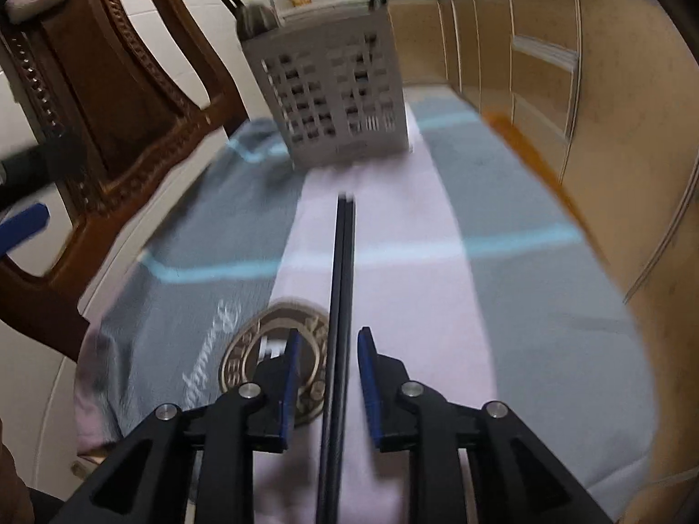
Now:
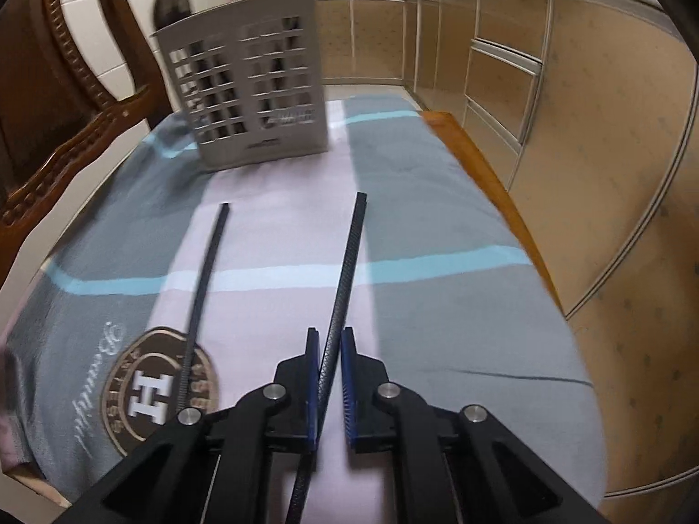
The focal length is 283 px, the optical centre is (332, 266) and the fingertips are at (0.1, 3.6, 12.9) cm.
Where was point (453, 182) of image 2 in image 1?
[519, 175]
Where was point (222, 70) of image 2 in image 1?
[310, 80]
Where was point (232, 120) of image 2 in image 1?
[322, 124]
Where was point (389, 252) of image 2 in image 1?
[477, 232]
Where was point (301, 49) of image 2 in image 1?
[381, 60]
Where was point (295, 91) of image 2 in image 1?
[378, 98]
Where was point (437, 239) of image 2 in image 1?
[514, 221]
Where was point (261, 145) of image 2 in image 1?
[349, 146]
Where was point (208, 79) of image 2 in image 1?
[297, 88]
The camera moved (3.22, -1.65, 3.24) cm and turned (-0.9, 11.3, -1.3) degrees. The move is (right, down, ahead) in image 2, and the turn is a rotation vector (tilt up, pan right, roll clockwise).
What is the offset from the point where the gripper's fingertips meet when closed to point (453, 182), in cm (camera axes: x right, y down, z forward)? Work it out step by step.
In image 1: (519, 175)
Lens distortion: too large to triangulate
Depth by eye ≈ 19.1 cm
Right of the camera ≈ 9.0 cm
Down from the camera ≈ -6.3 cm
Offset = (right, down, depth) - fingertips = (9.0, -6.3, 19.1) - (0.1, 3.6, 12.9) = (8.9, -9.9, 6.2) cm
Is that point where the fingertips would close? no
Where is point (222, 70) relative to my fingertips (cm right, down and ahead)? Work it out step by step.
In image 1: (310, 80)
Lens distortion: too large to triangulate
Depth by eye ≈ 17.6 cm
Right of the camera ≈ -9.0 cm
Down from the camera ≈ -16.0 cm
Offset = (right, down, depth) - fingertips = (-9.0, -16.0, 17.6) - (0.1, 3.6, 12.9) = (-9.1, -19.6, 4.7) cm
Is that point where the fingertips would close? no
